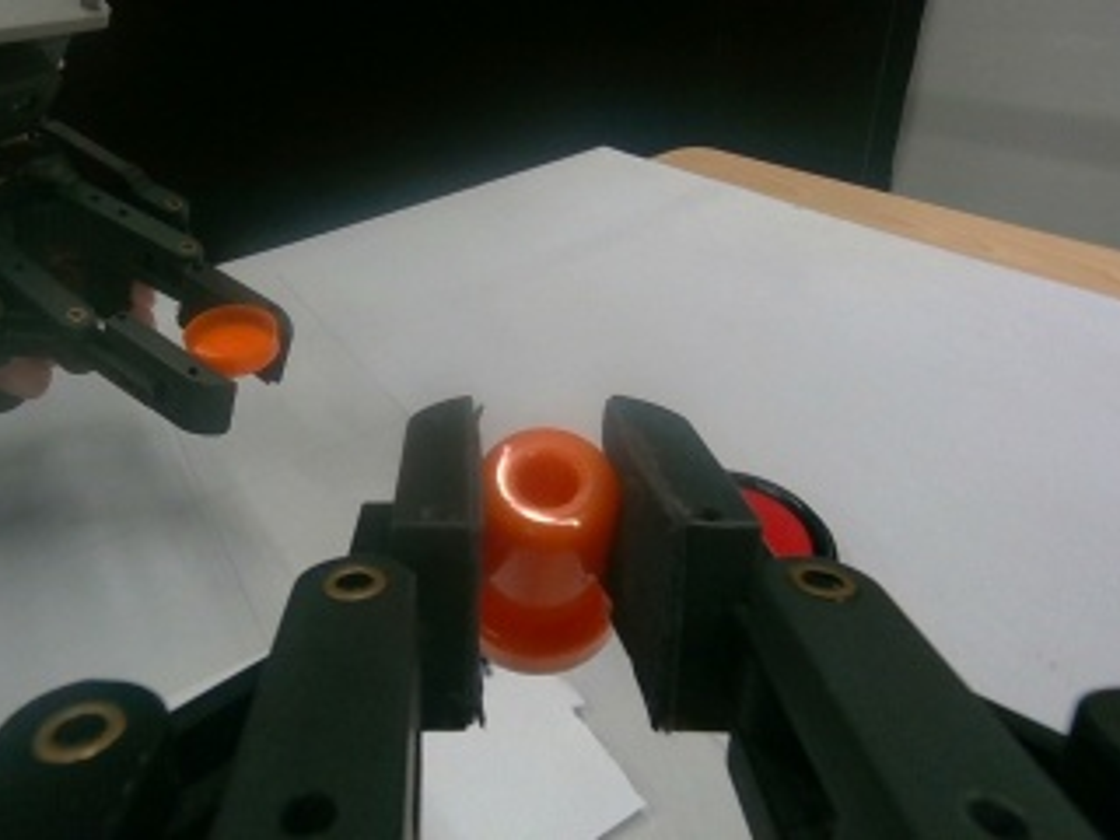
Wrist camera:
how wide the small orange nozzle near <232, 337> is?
Just about 2.6cm.

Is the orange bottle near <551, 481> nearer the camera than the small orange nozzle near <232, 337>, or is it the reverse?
The orange bottle is closest.

